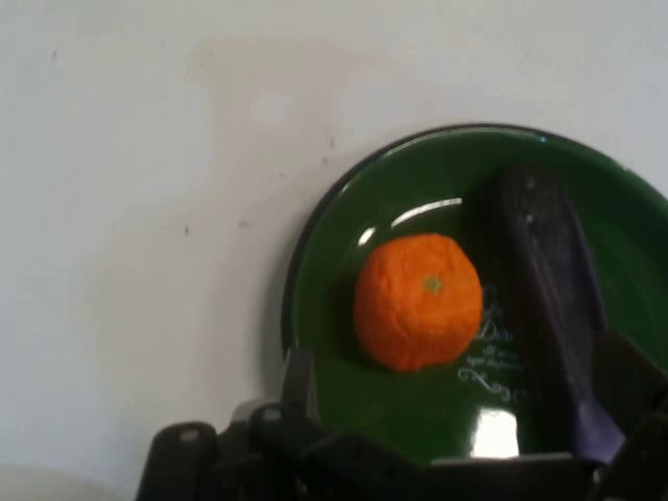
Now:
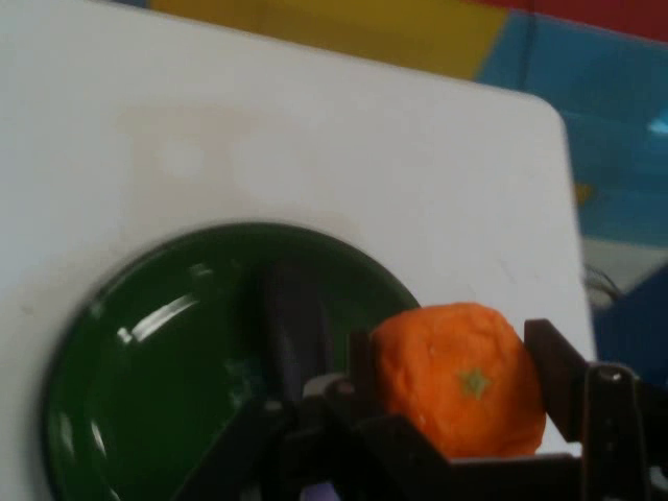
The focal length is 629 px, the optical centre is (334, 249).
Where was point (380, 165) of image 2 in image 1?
[618, 62]
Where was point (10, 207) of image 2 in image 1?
[219, 114]
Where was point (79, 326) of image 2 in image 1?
[310, 243]
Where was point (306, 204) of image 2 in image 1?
[534, 109]
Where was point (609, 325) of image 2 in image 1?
out of view
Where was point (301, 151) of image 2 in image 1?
[523, 48]
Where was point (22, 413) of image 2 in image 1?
[253, 336]
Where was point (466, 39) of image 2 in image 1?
out of view
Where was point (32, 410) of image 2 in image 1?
[263, 333]
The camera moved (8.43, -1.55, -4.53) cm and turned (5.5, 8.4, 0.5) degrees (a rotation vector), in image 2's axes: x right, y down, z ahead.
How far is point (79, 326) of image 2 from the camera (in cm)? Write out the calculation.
Same point in image 1: (310, 243)
Lens distortion: small
Without the rotation = (310, 243) rotated by (-5.5, -8.4, -0.5) degrees = (216, 305)
Disparity in x = 216 - 79 = 137 px
Pixels from centre = 216 - 334 = -118 px
Depth = (focal length * move right - pixels from centre * move ahead) / disparity = (629 * 8.43 - (-118) * (-4.53)) / 137 = (5302.47 - 534.54) / 137 = 4767.93 / 137 = 34.8 cm
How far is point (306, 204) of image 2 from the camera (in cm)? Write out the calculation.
Same point in image 1: (534, 109)
Lens distortion: small
Without the rotation = (534, 109) rotated by (-5.5, -8.4, -0.5) degrees = (433, 174)
Disparity in x = 433 - 306 = 127 px
Pixels from centre = 433 - 334 = 99 px
Depth = (focal length * move right - pixels from centre * move ahead) / disparity = (629 * 8.43 - 99 * (-4.53)) / 127 = (5302.47 - (-448.47)) / 127 = 5750.94 / 127 = 45.3 cm
